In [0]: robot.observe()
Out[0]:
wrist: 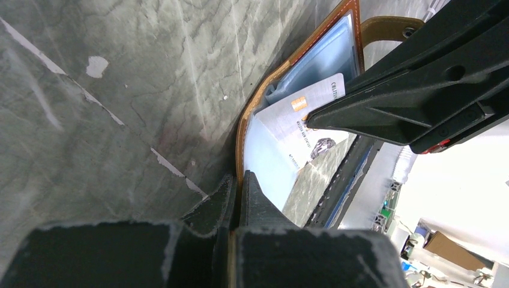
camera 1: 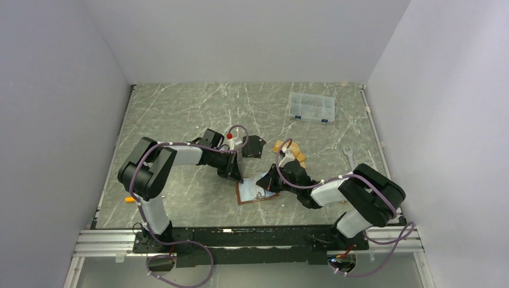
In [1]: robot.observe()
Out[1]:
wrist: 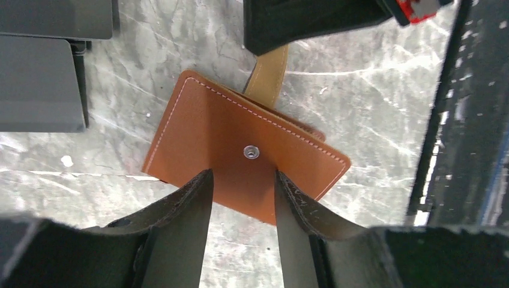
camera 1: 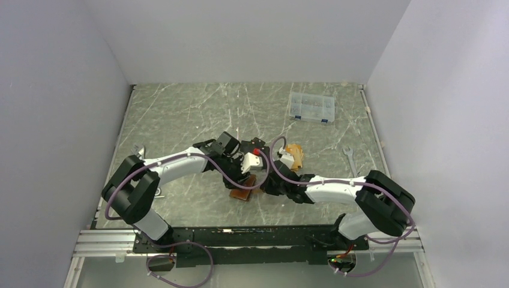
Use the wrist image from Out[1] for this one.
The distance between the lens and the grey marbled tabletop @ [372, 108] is 0.189 m.
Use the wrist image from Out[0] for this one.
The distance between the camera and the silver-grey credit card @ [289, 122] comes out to 0.164 m.
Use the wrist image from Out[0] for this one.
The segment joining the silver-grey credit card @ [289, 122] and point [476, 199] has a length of 1.790 m.
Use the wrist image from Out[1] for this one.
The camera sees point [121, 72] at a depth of 0.160 m.
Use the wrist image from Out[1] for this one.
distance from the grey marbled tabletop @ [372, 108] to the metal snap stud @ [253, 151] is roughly 0.101 m
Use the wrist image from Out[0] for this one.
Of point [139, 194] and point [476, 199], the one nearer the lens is point [139, 194].
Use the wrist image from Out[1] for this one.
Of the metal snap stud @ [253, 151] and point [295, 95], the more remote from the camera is point [295, 95].
